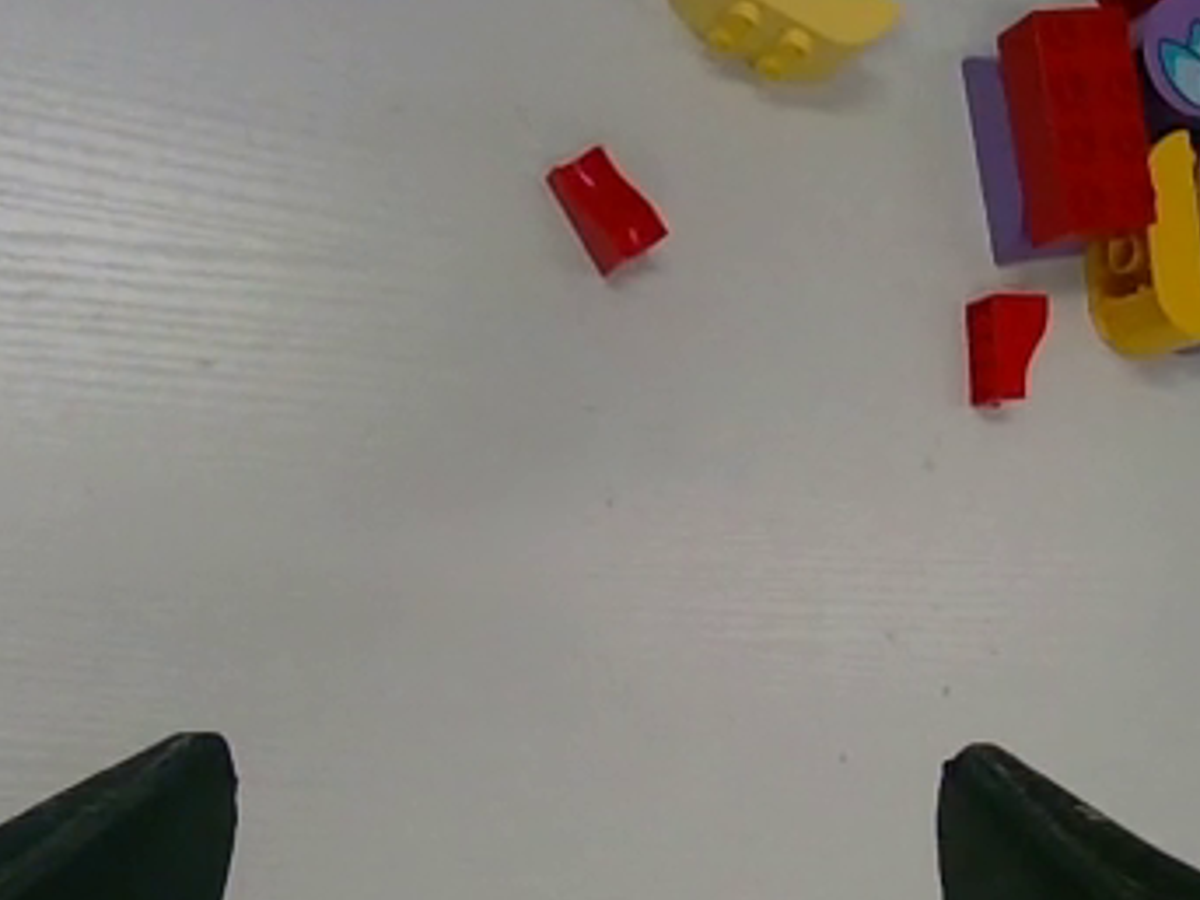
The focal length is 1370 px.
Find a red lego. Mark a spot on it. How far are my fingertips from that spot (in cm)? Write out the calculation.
Where the fingertips would meet: pixel (576, 768), depth ≈ 14.9 cm
Red lego: pixel (606, 208), depth ≈ 36.6 cm
Forward = object depth - fingertip depth = 36.6 - 14.9 = 21.7 cm
Right of the fingertips ≈ 0.0 cm
Down from the fingertips ≈ -12.5 cm
Distance = sqrt(forward^2 + right^2 + down^2) = sqrt(21.7^2 + 0.0^2 + (-12.5)^2) = 25.0 cm
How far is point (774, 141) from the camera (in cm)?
39.6
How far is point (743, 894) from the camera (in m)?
0.388
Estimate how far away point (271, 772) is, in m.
0.350
